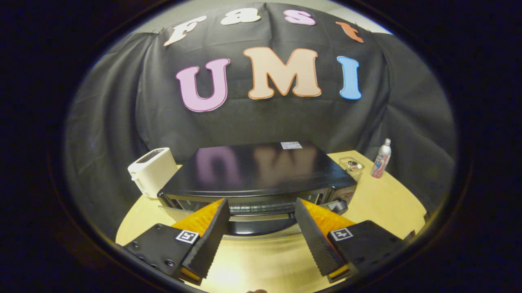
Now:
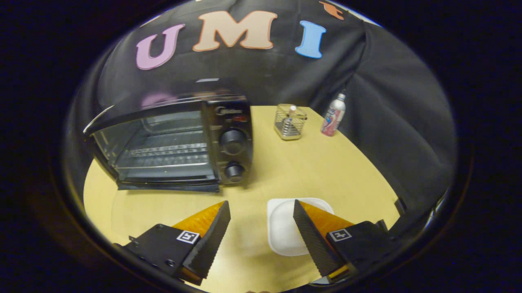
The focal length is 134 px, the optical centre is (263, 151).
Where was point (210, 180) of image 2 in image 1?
hidden
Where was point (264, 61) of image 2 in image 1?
[315, 108]
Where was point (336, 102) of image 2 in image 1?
[384, 148]
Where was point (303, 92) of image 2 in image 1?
[350, 137]
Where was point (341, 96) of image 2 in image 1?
[387, 141]
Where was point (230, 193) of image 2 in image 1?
hidden
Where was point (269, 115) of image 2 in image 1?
hidden
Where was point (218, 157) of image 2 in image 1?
hidden
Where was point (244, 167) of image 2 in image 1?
hidden
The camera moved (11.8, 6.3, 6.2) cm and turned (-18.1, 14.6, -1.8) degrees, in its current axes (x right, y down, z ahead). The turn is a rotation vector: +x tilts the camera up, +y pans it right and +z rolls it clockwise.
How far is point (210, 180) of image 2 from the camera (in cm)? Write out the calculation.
Match in image 1: hidden, so can't triangulate
Depth ≈ 23.7 cm
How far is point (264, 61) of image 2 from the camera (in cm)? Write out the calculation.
Match in image 1: (315, 108)
Lens distortion: too large to triangulate
Depth ≈ 47.7 cm
